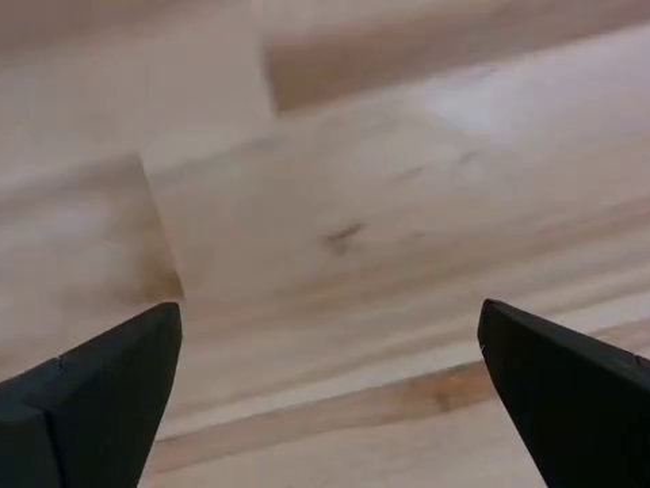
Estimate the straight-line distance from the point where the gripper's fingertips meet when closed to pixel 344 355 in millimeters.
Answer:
35

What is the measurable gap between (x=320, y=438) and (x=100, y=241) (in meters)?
0.10

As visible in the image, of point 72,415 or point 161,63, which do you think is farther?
point 161,63

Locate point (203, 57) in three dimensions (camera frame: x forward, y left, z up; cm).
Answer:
(11.8, 3.3, 5.1)

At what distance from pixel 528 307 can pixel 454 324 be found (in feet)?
0.08

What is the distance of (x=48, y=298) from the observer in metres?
0.13

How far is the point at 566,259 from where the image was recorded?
0.14m

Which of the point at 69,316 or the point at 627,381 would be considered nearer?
the point at 627,381

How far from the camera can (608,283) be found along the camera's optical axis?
14.3 centimetres

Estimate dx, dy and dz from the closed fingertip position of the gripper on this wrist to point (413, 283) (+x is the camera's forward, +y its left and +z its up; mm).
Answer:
(28, -24, 8)

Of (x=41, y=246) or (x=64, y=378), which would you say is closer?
(x=64, y=378)

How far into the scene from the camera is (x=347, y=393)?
0.473 feet

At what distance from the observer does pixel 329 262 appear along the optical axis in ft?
0.44

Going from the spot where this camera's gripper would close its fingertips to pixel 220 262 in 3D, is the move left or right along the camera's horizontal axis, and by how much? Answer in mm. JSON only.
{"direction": "left", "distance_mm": 35}

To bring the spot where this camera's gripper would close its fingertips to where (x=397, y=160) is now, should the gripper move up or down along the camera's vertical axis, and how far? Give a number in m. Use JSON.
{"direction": "up", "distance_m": 0.044}

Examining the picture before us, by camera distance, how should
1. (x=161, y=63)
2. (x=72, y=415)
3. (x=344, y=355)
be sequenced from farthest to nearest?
(x=344, y=355)
(x=161, y=63)
(x=72, y=415)

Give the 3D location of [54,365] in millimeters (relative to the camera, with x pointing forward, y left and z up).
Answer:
(68, 44, -20)

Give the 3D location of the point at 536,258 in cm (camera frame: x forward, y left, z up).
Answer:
(13.9, -6.5, -0.4)

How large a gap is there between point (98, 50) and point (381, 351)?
4.77 inches

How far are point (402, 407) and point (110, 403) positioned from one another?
0.10 metres

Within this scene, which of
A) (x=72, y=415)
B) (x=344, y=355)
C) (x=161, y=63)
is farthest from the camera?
(x=344, y=355)

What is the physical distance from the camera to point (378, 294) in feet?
0.45

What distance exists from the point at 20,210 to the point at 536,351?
139mm

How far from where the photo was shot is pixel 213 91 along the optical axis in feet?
0.40

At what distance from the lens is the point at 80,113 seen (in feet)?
0.39

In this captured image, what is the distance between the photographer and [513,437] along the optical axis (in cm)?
15.3

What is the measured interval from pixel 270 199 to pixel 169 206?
0.03 m
